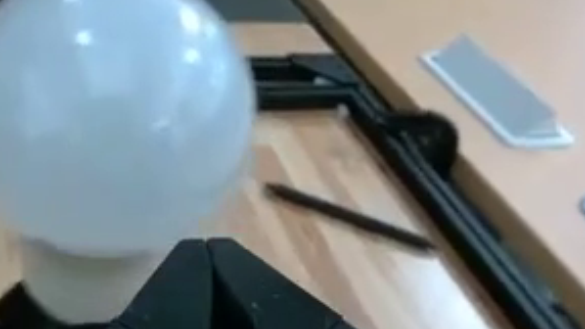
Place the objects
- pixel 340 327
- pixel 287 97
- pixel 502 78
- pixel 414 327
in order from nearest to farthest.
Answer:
pixel 340 327 → pixel 414 327 → pixel 287 97 → pixel 502 78

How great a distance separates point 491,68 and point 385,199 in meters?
0.262

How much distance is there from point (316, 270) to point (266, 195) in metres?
0.083

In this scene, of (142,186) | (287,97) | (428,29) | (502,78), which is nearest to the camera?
(142,186)

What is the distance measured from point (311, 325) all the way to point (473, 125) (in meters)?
0.658

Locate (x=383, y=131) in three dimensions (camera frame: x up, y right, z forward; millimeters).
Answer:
(30, 80, 638)

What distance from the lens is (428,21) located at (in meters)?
0.905

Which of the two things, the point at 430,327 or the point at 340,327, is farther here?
the point at 430,327

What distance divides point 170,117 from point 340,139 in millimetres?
526

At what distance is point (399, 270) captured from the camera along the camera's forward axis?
52.1cm

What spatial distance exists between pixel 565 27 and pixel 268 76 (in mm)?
499

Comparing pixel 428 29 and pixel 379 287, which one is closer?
pixel 379 287

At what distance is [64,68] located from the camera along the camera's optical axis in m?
0.111

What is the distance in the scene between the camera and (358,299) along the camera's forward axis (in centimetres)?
48.6

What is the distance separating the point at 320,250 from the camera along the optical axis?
516 millimetres

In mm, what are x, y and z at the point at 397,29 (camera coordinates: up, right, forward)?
(167, 125, 860)

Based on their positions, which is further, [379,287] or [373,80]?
[373,80]

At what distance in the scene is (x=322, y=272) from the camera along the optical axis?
0.497 metres

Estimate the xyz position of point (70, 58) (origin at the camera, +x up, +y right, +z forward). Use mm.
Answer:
(19, -38, 111)

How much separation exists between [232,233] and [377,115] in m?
0.218

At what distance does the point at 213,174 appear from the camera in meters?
0.125

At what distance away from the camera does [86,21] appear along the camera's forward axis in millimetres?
114

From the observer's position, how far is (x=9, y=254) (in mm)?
429
